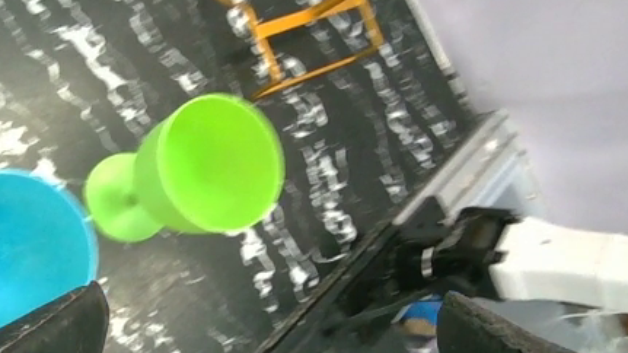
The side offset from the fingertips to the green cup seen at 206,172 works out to 5 centimeters left.
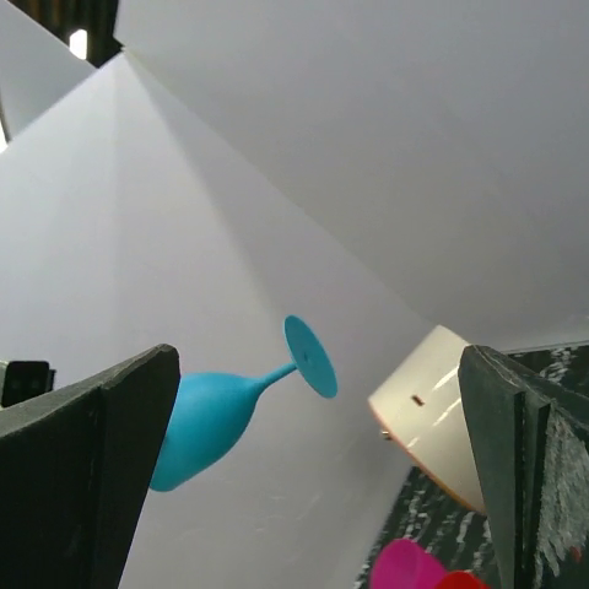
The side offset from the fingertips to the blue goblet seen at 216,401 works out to 9 centimeters left.
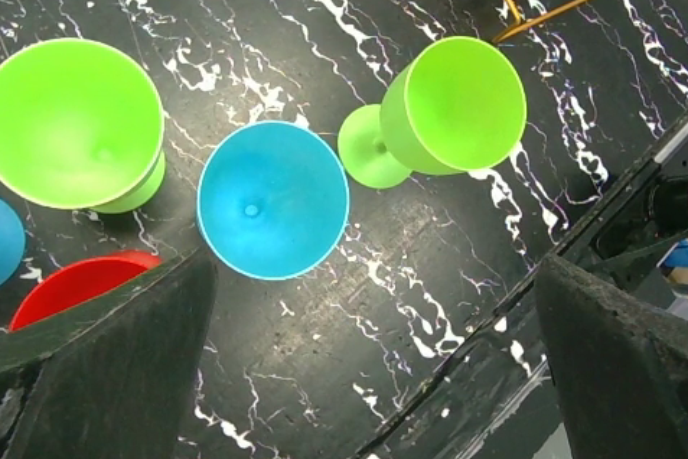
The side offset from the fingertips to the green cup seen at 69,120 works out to 18 centimeters left.
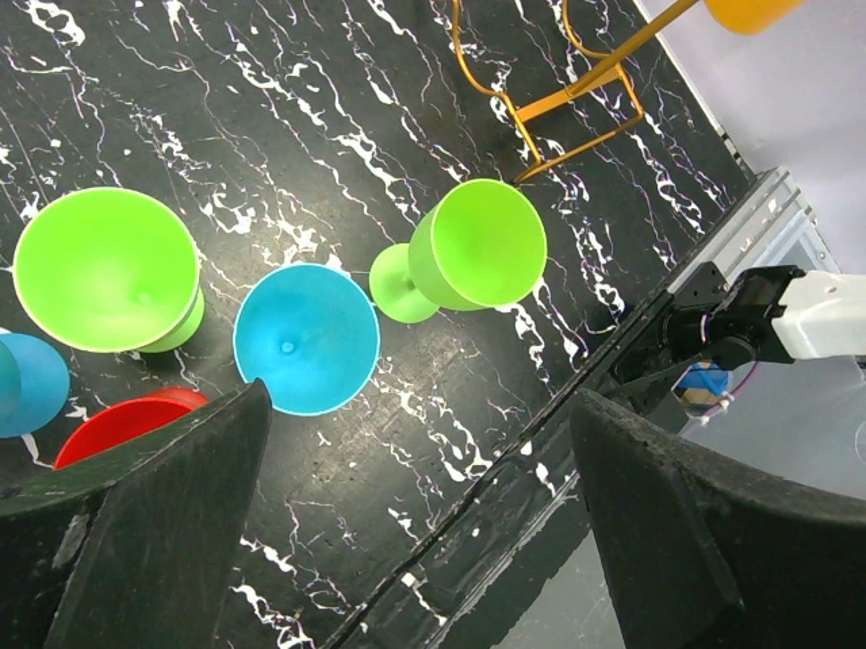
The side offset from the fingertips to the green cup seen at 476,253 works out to 4 centimeters right.
